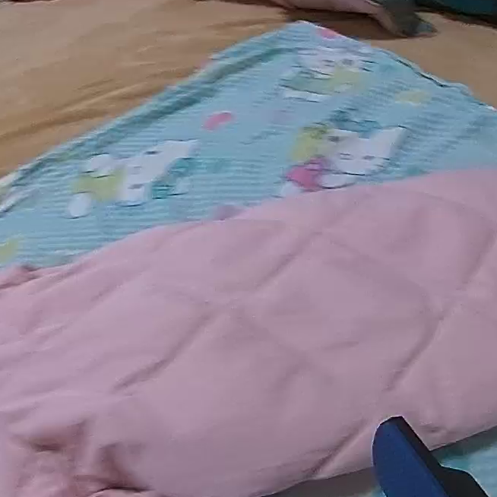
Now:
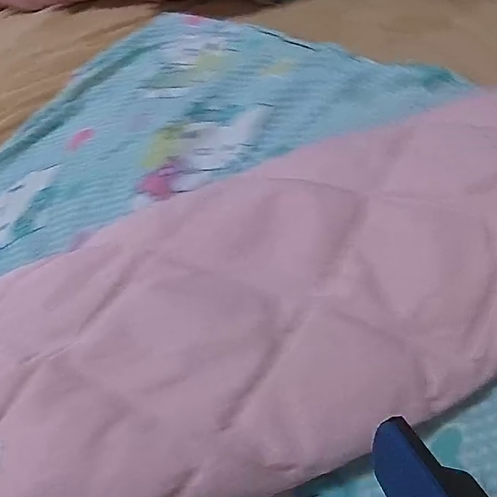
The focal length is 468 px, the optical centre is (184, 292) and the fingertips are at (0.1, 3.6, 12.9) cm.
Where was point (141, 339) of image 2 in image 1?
[319, 304]
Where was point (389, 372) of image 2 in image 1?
out of view
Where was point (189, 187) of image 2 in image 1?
[335, 185]
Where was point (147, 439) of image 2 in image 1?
[327, 390]
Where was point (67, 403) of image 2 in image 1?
[249, 350]
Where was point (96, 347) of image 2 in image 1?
[279, 305]
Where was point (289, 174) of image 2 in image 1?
[436, 192]
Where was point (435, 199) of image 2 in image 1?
out of view
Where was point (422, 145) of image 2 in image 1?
out of view
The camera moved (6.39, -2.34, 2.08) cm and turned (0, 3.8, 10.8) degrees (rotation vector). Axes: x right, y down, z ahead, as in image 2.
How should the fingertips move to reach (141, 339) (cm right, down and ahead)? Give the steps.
In image 1: (319, 304)
Lens distortion: small
With the camera's turn undone = (319, 304) rotated by (0, -3.8, -10.8) degrees = (286, 282)
Shift in x = 286 - 141 = 145 px
Pixels from centre = 286 - 184 = 102 px
Depth = (focal length · move right - pixels from centre · move ahead) / shift = (468 · 6.39 - 102 · 2.08) / 145 = (2990.52 - 212.16) / 145 = 2778.36 / 145 = 19.2 cm
Right of the camera = (x - centre x) · depth / focal length = (141 - 184) · 19.2 / 468 = -1.8 cm
Down from the camera = (y - centre y) · depth / focal length = (339 - 292) · 19.2 / 468 = 1.9 cm
Offset = (right, down, depth) - fingertips = (-1.8, 1.9, 19.2) - (0.1, 3.6, 12.9) = (-1.9, -1.7, 6.3) cm
Would the fingertips close on that exact spot? no
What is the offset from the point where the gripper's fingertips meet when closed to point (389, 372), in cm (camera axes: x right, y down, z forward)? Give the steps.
In image 1: out of view, so can't triangulate
Depth ≈ 16.0 cm
Right of the camera ≈ 7.6 cm
Down from the camera ≈ 3.0 cm
Offset = (right, down, depth) - fingertips = (7.6, 3.0, 16.0) - (0.1, 3.6, 12.9) = (7.5, -0.6, 3.1) cm
Would the fingertips close on that exact spot? no
